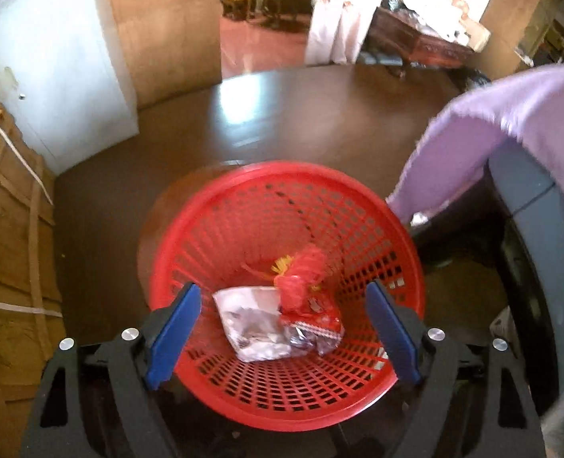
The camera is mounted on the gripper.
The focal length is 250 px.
Q: What's the range from the camera to the red basket at pixel 211,219?
A: approximately 202mm
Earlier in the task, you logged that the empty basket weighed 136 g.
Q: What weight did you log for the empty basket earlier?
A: 136 g
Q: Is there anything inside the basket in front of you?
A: Yes, there are some wrappers or plastic items inside it.
Q: How far is the red basket at pixel 211,219 from the spot at pixel 345,66?
A: approximately 1663mm
Q: The spot at pixel 433,323 or the spot at pixel 208,141, which one's closer?
A: the spot at pixel 433,323
Q: How far back from the lens is the point at pixel 283,123?
A: approximately 1039mm
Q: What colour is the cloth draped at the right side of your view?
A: The cloth is light purple.
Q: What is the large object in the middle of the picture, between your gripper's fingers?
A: A plastic basket
